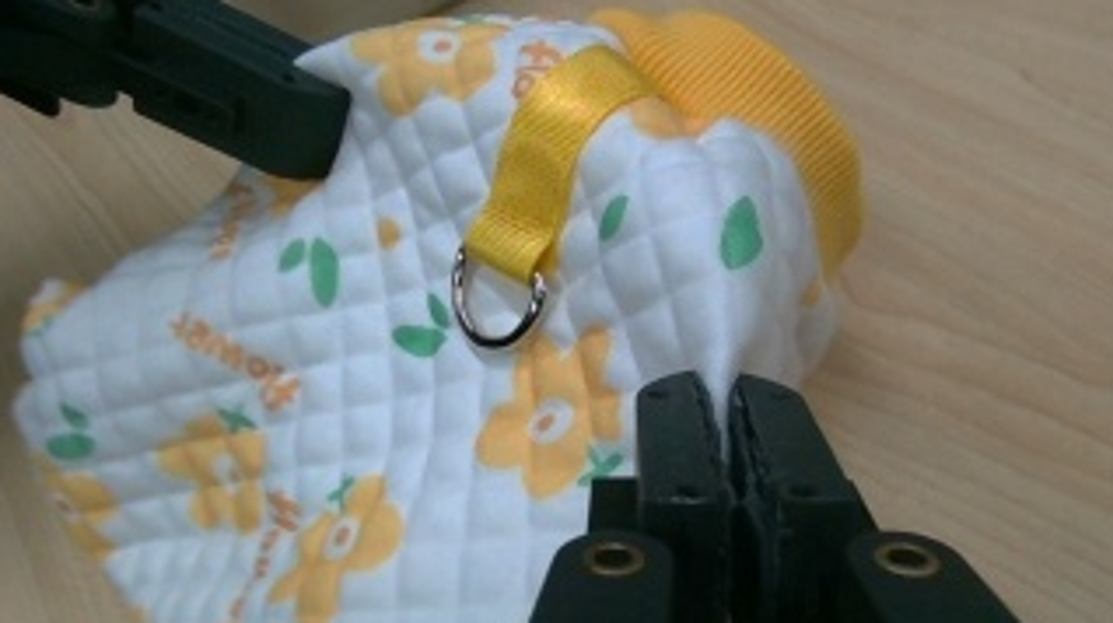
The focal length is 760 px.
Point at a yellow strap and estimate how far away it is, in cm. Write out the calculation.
Location: (593, 82)
Edges: (481, 259), (615, 54)
Apparent span = √((615 − 481)² + (259 − 54)²) = 245 px
True span ≈ 4.0 cm
Distance = focal length × true span ÷ apparent span = 760 × 4.0 ÷ 245 = 12.4 cm
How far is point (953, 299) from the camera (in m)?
0.194
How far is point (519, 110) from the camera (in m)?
0.119
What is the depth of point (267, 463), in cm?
15.4
